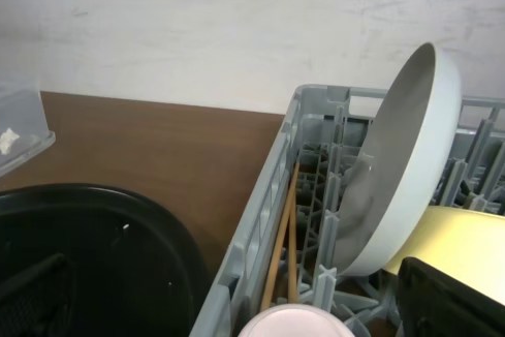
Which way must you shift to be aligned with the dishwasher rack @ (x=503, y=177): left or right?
right
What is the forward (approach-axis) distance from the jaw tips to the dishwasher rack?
around 26 cm
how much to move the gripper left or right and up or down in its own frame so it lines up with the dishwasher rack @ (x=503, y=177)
31 cm right / 11 cm down
